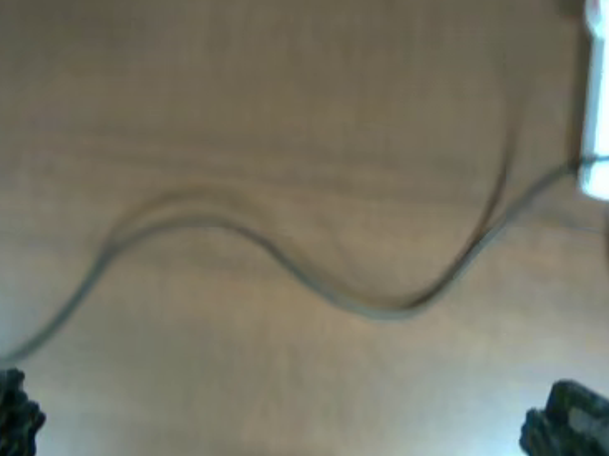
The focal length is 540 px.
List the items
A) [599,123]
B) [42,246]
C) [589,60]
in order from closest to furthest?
[599,123], [589,60], [42,246]

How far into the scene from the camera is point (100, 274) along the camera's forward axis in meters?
0.414

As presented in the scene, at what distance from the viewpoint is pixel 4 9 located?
42.9cm

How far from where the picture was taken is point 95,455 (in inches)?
16.22

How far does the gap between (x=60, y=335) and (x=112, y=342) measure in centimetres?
4.3

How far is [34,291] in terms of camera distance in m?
0.420

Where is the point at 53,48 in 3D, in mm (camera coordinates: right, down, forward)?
(-203, -145, 423)

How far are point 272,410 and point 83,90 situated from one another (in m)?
0.287

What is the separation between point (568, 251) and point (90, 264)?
35.0cm

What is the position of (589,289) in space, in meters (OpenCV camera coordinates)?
(0.194, 0.042, 0.372)

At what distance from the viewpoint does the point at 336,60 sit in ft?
1.298

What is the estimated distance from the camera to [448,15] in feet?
1.268

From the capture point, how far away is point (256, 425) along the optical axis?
39.8 centimetres

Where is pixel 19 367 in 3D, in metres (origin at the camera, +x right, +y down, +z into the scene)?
(-0.225, 0.110, 0.421)

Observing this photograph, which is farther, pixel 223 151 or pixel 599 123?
pixel 223 151

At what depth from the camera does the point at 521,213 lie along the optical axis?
378 millimetres

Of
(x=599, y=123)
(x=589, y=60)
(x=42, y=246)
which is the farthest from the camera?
(x=42, y=246)

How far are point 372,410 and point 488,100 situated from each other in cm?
23.5

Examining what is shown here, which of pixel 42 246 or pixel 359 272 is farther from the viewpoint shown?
pixel 42 246

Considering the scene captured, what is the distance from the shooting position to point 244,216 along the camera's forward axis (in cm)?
40.1

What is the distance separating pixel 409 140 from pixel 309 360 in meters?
0.175

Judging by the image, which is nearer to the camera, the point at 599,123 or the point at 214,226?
the point at 599,123

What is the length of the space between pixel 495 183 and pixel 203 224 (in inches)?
8.40
